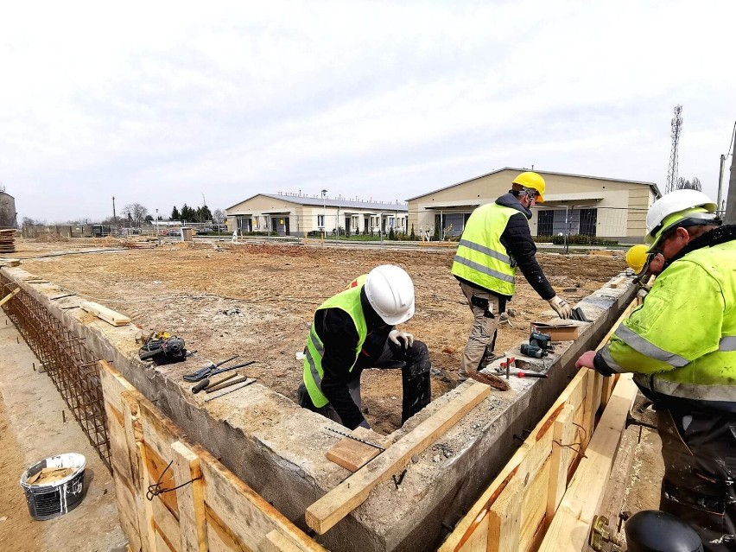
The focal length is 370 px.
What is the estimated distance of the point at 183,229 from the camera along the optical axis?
3778cm

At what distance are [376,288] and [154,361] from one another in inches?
76.3

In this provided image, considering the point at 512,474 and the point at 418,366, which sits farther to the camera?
the point at 418,366

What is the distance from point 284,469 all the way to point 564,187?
25185 mm

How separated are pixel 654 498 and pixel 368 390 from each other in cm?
248

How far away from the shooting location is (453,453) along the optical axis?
1.80 meters

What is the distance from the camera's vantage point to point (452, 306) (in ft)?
25.8

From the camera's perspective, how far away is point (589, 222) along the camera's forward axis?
885 inches

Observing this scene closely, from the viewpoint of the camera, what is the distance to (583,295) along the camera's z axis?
8.80 metres

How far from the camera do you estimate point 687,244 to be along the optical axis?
1884 mm

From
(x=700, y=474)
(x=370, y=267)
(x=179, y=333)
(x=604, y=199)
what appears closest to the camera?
(x=700, y=474)

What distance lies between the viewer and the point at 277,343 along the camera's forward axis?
5551 mm

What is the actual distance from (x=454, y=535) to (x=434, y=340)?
13.9 ft

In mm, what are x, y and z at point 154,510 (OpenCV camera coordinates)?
(-1463, 1601, 2559)

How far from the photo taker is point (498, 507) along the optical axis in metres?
1.50

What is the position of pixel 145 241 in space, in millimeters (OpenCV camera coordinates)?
(-19050, -2959, 32031)

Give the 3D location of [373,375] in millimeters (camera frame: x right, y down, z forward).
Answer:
(66, 1170, 4406)

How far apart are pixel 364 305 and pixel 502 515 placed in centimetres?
136

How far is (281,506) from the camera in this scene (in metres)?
1.94

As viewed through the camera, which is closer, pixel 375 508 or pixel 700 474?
pixel 375 508

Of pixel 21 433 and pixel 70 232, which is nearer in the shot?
pixel 21 433

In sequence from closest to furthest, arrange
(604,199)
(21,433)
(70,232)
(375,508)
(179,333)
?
(375,508), (21,433), (179,333), (604,199), (70,232)

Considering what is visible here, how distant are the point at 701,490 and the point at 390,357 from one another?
192 cm
